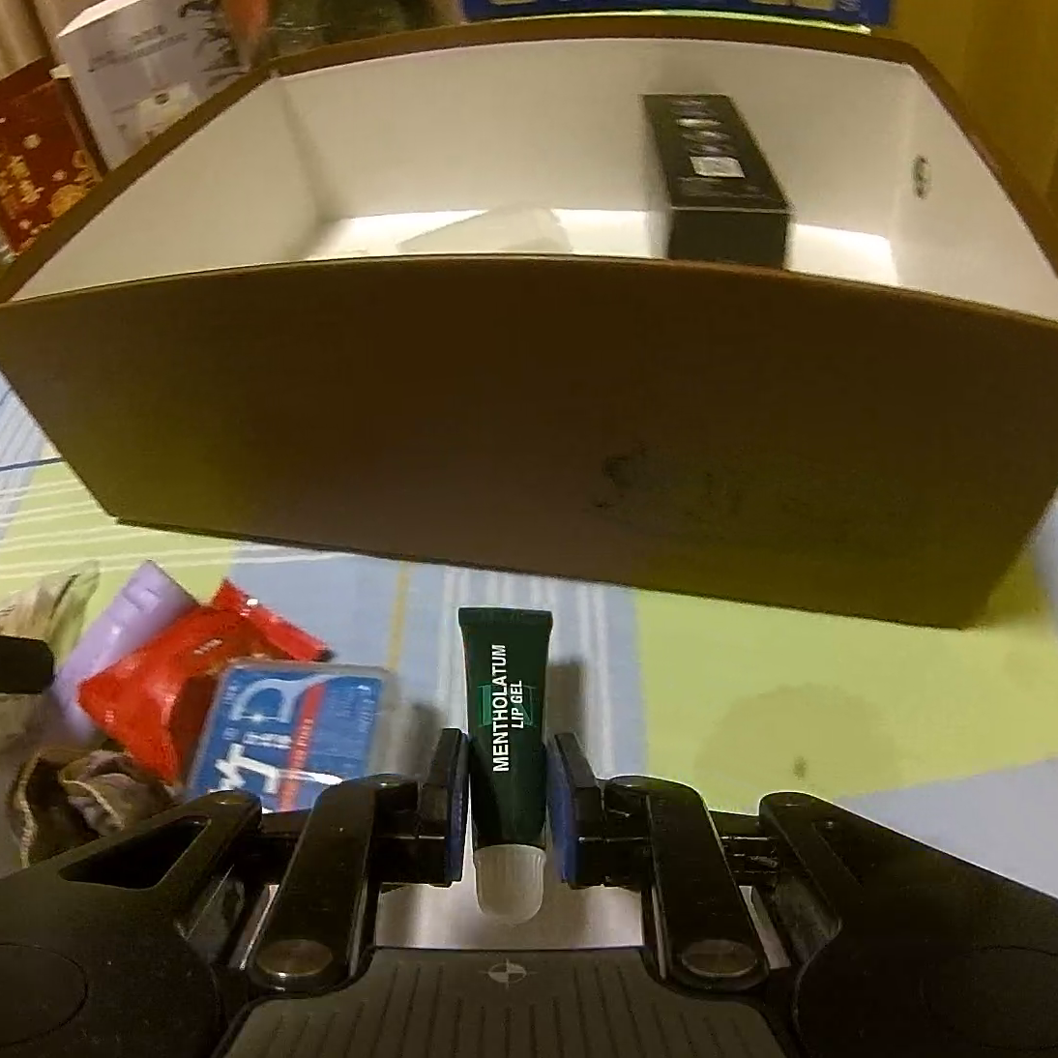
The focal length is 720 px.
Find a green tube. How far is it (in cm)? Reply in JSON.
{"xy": [505, 642], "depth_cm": 13.8}
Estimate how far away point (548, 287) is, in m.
0.14
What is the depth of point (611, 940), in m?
0.16
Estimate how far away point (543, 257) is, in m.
0.13
